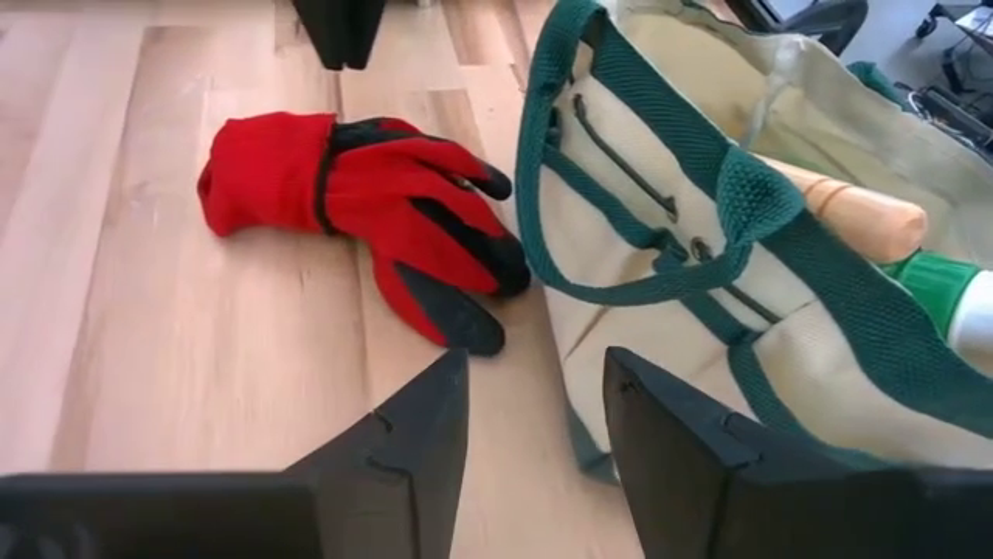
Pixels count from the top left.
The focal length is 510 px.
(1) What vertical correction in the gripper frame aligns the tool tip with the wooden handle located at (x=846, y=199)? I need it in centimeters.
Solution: You'd move 2.9 centimeters up.
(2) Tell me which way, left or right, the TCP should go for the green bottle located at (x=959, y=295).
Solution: Right, judging by the image.
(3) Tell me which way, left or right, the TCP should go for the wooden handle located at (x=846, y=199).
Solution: Right, judging by the image.
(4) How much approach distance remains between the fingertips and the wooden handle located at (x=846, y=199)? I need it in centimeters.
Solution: About 4.1 centimeters.
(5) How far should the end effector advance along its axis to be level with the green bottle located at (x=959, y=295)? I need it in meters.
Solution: Something like 0.040 meters.
